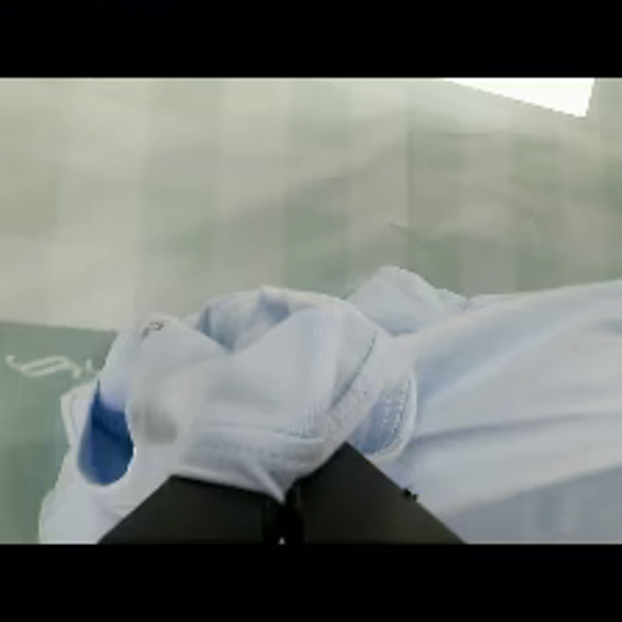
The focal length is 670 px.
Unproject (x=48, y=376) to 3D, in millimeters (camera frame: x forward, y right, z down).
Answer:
(302, -109, 25)

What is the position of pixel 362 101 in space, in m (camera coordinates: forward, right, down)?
(0.400, 0.044, -0.132)

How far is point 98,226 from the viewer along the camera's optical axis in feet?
1.07

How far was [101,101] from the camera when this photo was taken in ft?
1.11

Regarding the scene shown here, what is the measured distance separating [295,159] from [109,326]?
5.56 inches

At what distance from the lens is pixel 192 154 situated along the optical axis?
0.35m

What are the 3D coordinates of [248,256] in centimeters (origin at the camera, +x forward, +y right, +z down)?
(35.2, -2.2, -3.4)

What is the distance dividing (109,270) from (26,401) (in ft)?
0.24

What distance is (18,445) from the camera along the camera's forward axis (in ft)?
0.96

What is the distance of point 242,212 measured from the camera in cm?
35.6

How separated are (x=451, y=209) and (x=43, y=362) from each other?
0.25m

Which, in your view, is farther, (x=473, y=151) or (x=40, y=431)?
(x=473, y=151)

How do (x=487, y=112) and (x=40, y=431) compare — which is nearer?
(x=40, y=431)

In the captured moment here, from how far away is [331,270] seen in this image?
1.210ft

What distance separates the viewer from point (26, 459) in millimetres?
293

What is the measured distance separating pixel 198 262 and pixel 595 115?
32.0 cm

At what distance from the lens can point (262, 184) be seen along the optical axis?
0.36 meters

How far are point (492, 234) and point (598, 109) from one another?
0.15 meters

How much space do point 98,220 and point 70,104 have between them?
6.2 centimetres

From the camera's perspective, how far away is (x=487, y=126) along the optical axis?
1.426ft

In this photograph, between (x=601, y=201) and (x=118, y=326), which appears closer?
(x=118, y=326)
